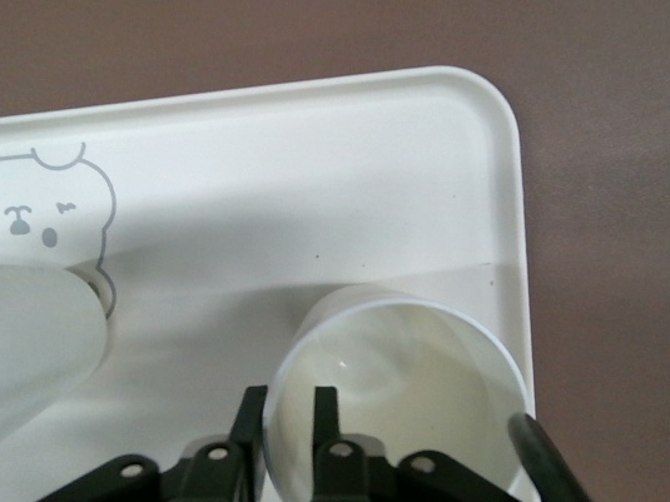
**I'd like the distance from the camera to the white cup at pixel 405,373. Report lengths in m. Answer in a sentence.**
The camera is 0.208 metres from the white cup at pixel 405,373.

**Need depth of pixel 388,278 from the camera. Report lengths in m. Tell me briefly.**
Maybe 0.220 metres.

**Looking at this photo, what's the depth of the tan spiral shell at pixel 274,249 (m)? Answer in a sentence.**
I can't tell, because I don't see any tan spiral shell.

